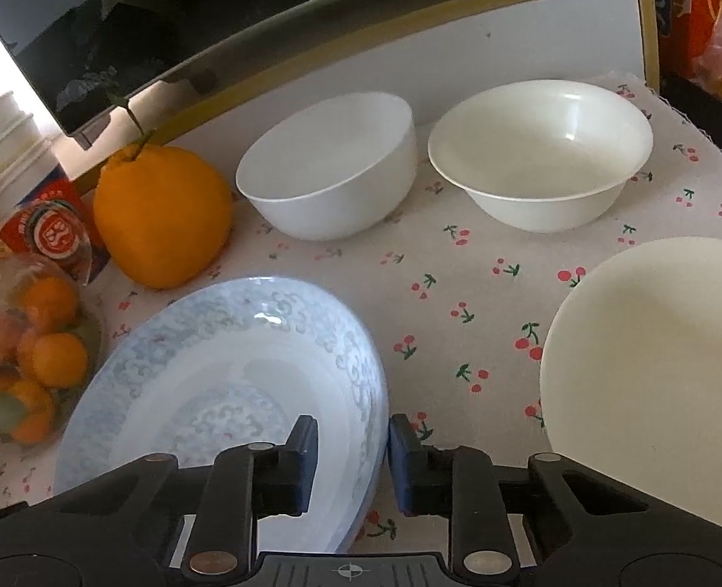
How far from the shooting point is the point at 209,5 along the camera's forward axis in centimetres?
23.2

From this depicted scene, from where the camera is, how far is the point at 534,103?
0.802 feet

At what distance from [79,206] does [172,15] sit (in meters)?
0.167

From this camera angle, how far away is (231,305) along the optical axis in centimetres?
23.3

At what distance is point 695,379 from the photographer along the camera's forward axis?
5.79 inches

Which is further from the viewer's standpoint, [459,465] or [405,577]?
[459,465]

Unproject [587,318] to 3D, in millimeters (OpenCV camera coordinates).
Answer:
(76, 8, 144)

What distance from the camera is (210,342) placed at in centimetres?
23.6

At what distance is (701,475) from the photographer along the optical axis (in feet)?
0.407

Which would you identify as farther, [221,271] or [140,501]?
[221,271]

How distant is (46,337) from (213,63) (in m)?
0.241

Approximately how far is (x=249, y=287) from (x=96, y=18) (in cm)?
19.8

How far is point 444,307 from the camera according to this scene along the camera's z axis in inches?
8.48

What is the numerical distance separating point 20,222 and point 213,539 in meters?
0.320

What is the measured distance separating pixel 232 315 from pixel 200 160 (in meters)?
0.118

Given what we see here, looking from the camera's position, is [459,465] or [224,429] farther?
[224,429]

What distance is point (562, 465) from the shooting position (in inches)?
3.29

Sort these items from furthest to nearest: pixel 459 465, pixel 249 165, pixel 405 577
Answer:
pixel 249 165 > pixel 459 465 > pixel 405 577

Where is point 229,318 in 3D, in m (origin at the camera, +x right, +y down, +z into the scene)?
(-0.068, 0.012, 0.235)

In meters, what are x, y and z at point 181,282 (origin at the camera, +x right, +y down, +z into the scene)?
(-0.119, -0.008, 0.295)

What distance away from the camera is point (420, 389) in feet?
0.628

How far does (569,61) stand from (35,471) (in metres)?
0.495

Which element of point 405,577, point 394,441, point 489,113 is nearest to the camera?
point 405,577
